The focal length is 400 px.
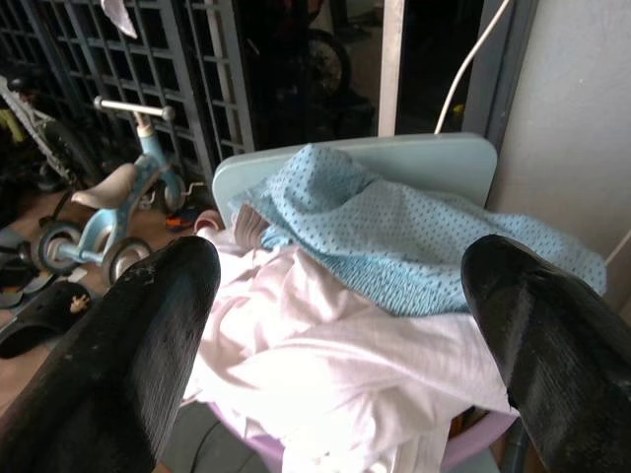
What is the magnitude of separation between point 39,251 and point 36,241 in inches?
1.22

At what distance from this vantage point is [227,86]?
123.1cm

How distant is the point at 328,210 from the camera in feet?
1.106

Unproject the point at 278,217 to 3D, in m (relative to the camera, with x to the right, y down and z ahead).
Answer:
(-0.032, -0.014, 0.330)

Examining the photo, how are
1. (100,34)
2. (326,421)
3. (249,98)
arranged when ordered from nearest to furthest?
(326,421) → (249,98) → (100,34)

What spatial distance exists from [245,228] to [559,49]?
0.701 metres

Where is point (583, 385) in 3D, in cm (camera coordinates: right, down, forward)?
(4.1, 2.3, 6.1)

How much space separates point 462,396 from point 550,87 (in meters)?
0.727

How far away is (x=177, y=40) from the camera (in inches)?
46.05

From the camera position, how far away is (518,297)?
77mm

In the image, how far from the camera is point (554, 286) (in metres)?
0.071

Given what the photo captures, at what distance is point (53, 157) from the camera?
1.395 meters

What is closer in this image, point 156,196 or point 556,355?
point 556,355

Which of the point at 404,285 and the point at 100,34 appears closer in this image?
the point at 404,285

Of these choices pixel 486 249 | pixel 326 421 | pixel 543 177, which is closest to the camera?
pixel 486 249

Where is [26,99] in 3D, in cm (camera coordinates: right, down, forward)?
(-102.1, -47.6, 141.5)

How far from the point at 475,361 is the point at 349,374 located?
83mm

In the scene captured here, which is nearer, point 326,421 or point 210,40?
point 326,421

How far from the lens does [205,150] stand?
54.11 inches

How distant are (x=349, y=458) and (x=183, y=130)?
1.367 meters

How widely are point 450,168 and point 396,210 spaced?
0.192 m

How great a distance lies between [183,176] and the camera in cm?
152.0

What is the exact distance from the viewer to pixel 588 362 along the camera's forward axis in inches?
2.37
